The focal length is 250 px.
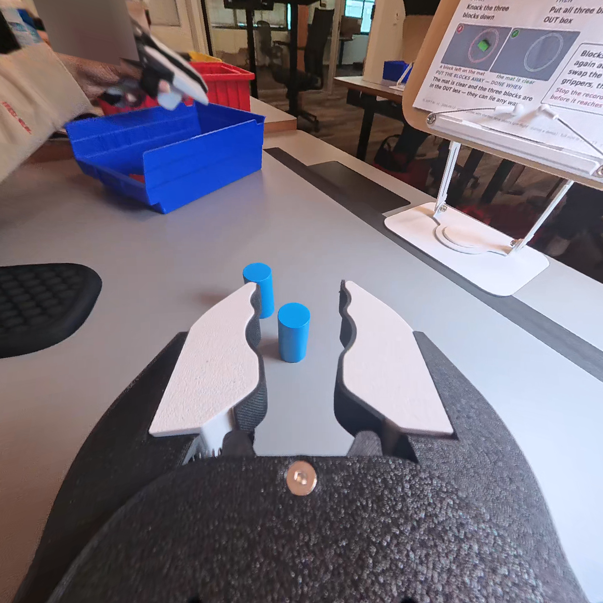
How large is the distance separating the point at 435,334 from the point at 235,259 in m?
0.28

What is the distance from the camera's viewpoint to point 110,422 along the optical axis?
0.06 meters

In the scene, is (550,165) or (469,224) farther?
(469,224)

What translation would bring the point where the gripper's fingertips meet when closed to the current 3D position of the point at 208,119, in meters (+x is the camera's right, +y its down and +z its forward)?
(-0.216, -0.415, 0.443)

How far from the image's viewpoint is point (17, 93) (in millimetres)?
330

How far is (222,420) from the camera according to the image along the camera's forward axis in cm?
6.4

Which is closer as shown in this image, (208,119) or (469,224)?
(469,224)

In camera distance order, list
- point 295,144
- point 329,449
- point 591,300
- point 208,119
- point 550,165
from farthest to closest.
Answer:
point 295,144
point 208,119
point 591,300
point 550,165
point 329,449

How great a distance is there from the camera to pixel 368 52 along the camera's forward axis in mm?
4062

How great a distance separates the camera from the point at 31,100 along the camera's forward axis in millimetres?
337

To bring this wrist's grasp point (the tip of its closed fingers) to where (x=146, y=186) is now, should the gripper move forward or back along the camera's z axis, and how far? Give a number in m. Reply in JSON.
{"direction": "forward", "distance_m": 0.242}

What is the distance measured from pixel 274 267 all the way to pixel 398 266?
0.600 ft

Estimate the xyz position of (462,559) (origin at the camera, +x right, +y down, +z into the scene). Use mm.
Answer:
(25, 41, 40)

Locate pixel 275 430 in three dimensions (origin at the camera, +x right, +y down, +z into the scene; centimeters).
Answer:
(-2.2, 11.1, 21.8)

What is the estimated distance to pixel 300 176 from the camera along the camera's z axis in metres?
0.57

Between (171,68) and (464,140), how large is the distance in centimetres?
41.6

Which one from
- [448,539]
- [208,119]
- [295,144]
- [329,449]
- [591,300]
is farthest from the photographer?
[295,144]

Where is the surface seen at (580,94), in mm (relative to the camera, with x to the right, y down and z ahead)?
(271, -201, 246)

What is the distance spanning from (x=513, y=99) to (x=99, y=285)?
20.79 inches

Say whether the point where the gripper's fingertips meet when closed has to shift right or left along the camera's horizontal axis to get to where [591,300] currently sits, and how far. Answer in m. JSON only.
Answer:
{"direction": "right", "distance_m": 0.399}

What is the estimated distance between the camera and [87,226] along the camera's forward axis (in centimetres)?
40.4

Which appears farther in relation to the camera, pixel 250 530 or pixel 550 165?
pixel 550 165

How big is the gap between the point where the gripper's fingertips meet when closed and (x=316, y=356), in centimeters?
14.2

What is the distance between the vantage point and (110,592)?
1.47 inches

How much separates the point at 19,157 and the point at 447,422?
55.8 cm

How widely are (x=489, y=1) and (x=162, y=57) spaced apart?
1.369 feet

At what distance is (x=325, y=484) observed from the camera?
0.05 meters
